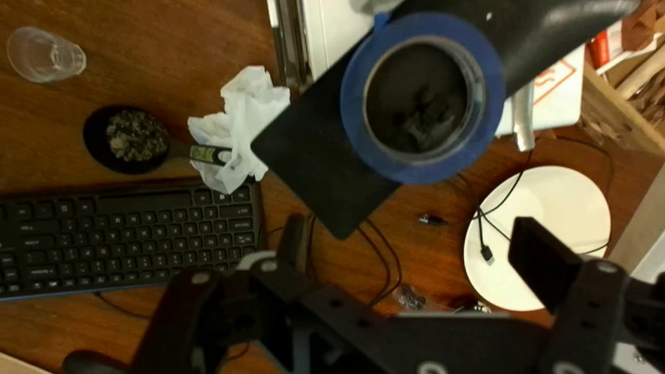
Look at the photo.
(1) Is the tray at pixel [322, 167] nearer than 7 inches to the camera or not? Return a boolean.
Solution: false
(2) what depth is the tape at pixel [354, 98] at
Round it. Answer in a sentence.
Solution: The range from the camera to the tape at pixel [354, 98] is 10 inches.
(3) How far back from the lens is pixel [139, 96]? Round it. Answer in a sentence.
Solution: From the lens, pixel [139, 96] is about 18 inches away.
(4) Give me the depth of pixel [328, 279]. Round it. Answer in a sentence.
Solution: Measured from the camera, pixel [328, 279] is 22 inches away.
(5) The tray at pixel [322, 167] from the tape at pixel [354, 98], distance? Round it. Answer in a sentence.
Solution: Measured in 3D, the distance from the tray at pixel [322, 167] to the tape at pixel [354, 98] is 2 inches.
(6) Is pixel [111, 248] or is pixel [34, 40] the farther one from the camera? Answer in a sentence.
Solution: Checking pixel [111, 248] against pixel [34, 40], the farther from the camera turns out to be pixel [111, 248].
